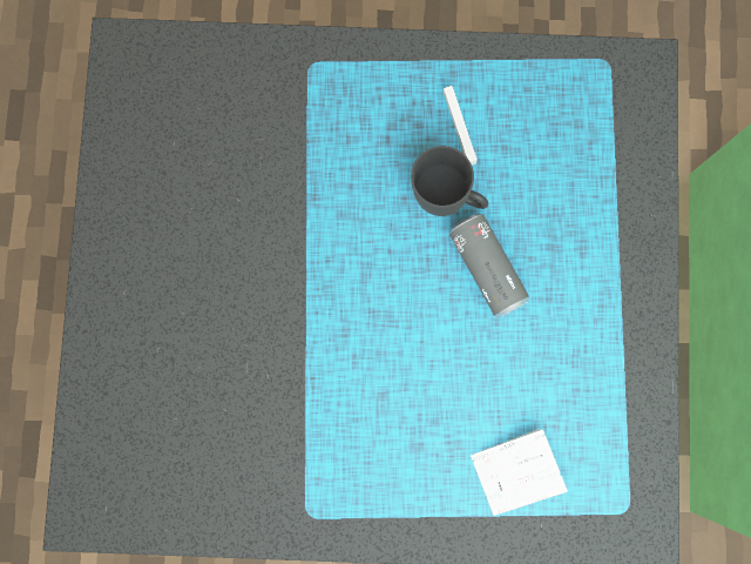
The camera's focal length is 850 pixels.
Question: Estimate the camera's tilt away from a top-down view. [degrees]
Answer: 8

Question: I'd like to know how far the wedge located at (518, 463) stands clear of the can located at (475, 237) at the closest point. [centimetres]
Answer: 15.5

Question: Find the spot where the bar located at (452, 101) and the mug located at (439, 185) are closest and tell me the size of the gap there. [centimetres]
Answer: 1.1

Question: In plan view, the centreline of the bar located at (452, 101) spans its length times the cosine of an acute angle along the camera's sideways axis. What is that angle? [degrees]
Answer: 73

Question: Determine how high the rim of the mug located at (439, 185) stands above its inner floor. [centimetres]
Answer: 6.9

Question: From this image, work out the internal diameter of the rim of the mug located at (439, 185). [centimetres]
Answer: 7.7

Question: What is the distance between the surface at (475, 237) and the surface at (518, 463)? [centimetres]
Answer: 29.8

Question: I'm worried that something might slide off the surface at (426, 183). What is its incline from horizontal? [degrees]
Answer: 0

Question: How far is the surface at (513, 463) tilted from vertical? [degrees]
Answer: 68

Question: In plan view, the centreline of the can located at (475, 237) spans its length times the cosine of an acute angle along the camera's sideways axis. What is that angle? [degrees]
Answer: 62

